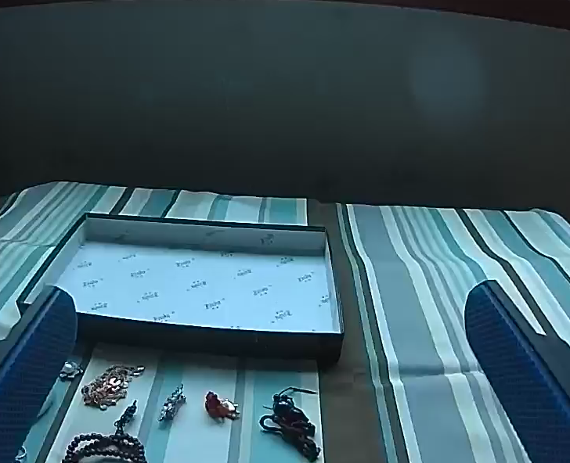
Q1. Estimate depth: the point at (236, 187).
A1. ~105.2 cm

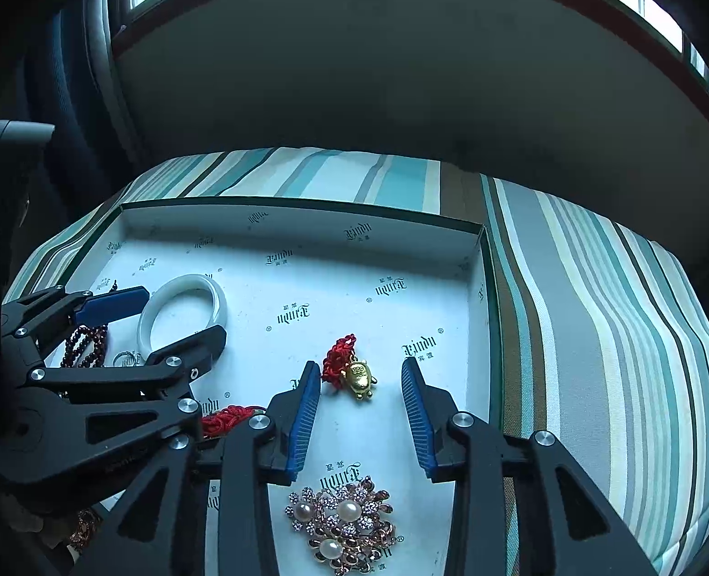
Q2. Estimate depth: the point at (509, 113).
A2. ~38.9 cm

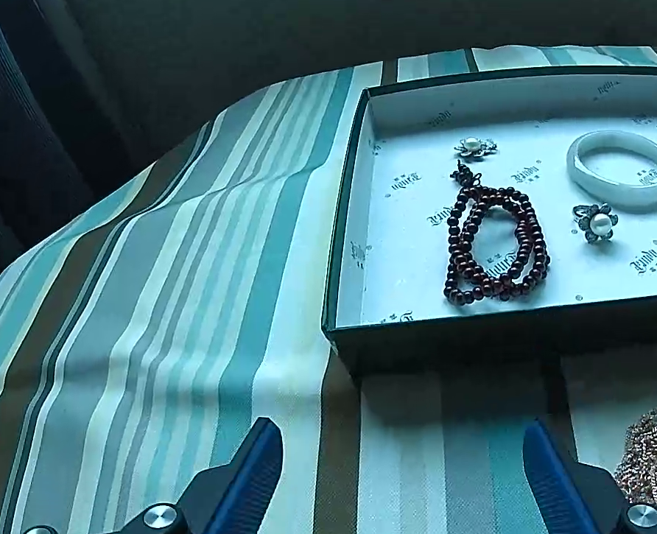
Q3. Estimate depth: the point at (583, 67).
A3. ~26.1 cm

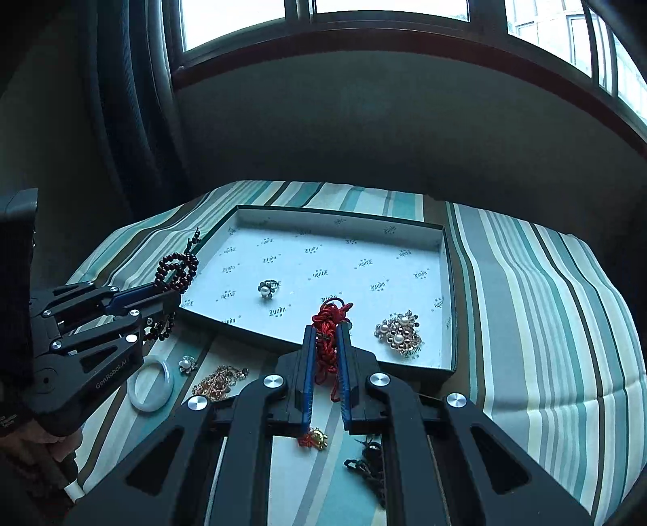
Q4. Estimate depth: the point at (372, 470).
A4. ~14.2 cm

